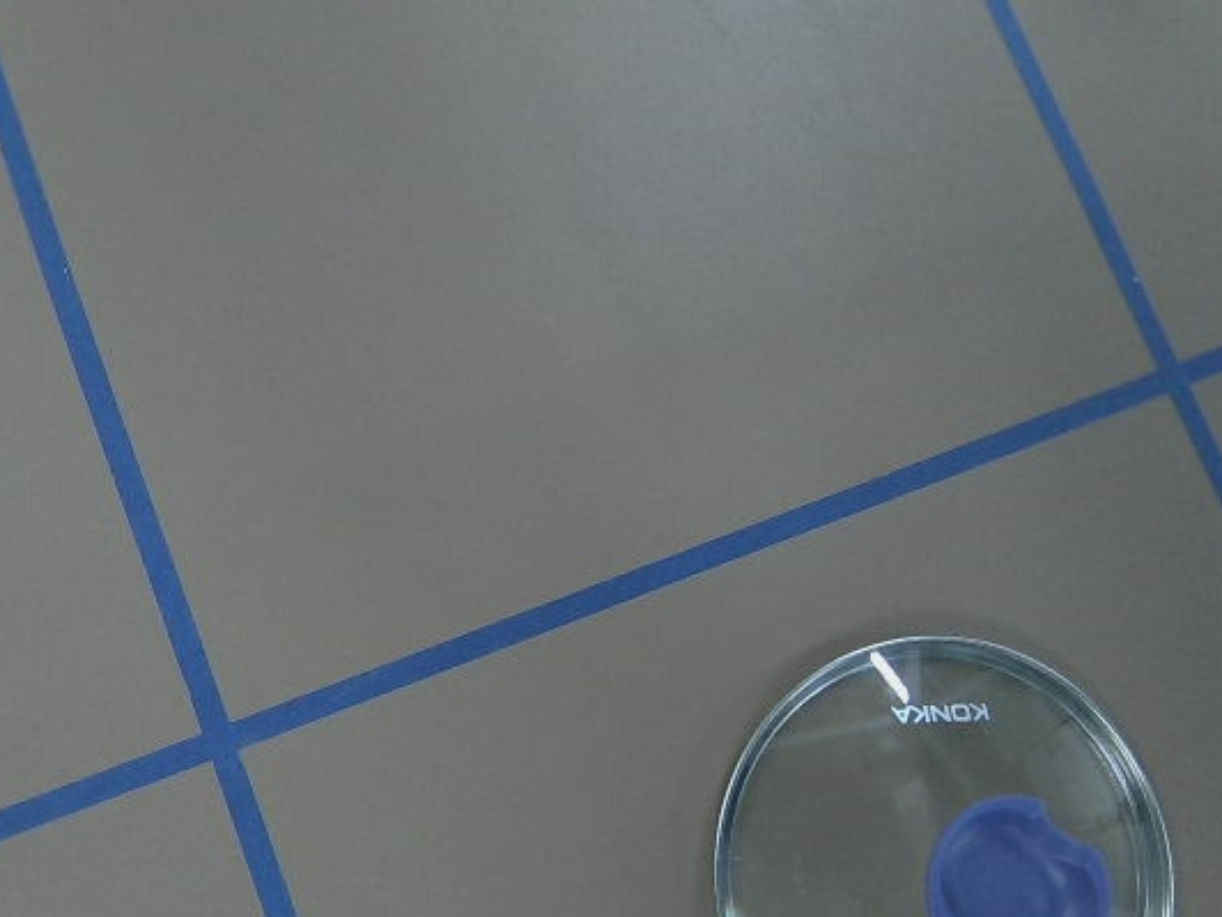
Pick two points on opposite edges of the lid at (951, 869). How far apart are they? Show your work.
True size ~ 17.4 cm
Endpoints: (717, 869), (1170, 869)
Apparent size = 1170 - 717 = 453 px
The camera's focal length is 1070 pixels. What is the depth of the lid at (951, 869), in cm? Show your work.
Distance = focal length * true size / apparent size = 1070 * 17.4 / 453 = 41.1 cm
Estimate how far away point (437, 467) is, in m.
0.40
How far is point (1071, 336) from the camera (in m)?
0.43
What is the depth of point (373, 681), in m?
0.39
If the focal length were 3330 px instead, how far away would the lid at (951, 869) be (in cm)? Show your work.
Distance = focal length * true size / apparent size = 3330 * 17.4 / 453 = 127.9 cm
